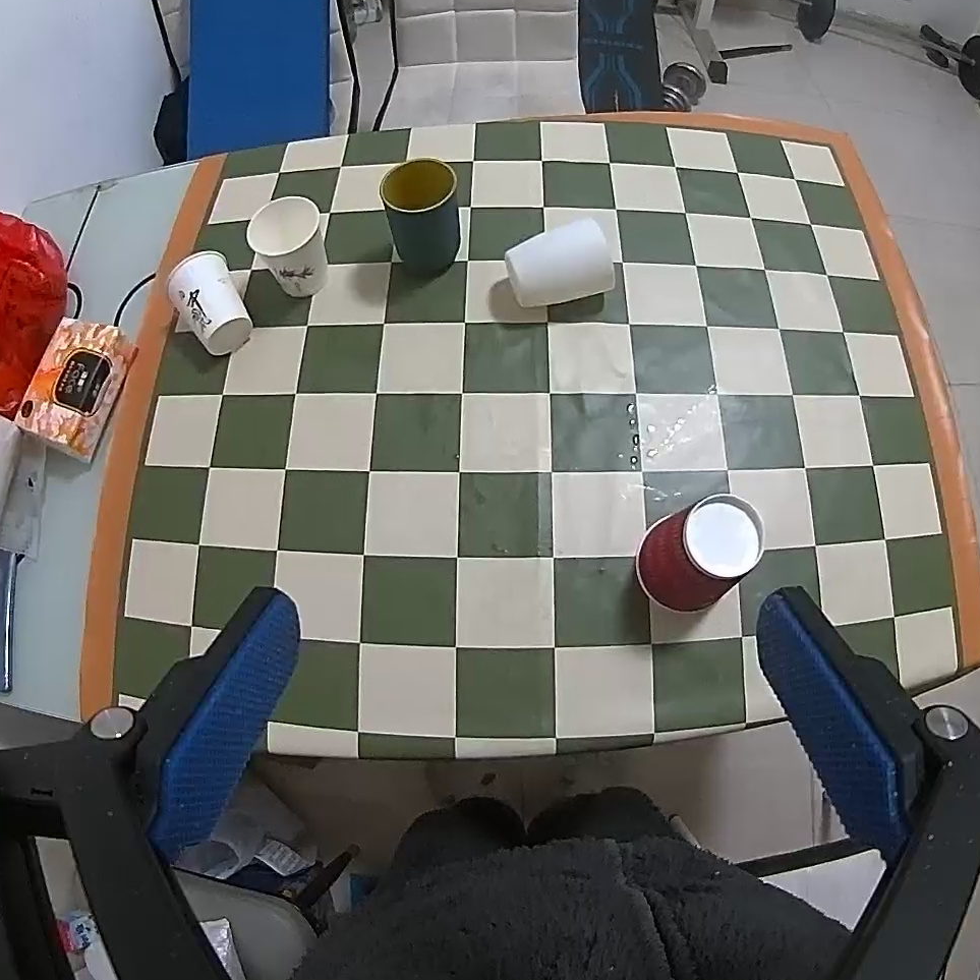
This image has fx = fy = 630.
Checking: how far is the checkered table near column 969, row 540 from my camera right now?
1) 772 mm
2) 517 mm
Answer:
2
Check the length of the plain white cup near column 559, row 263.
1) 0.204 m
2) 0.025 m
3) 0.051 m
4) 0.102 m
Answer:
4
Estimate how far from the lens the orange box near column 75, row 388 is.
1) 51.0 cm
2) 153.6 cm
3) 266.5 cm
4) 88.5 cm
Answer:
1
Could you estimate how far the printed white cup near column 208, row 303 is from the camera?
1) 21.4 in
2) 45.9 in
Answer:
1
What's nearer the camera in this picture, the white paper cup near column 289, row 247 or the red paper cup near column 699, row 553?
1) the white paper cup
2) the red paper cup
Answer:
2
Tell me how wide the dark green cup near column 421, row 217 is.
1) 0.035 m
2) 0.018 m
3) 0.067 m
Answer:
3
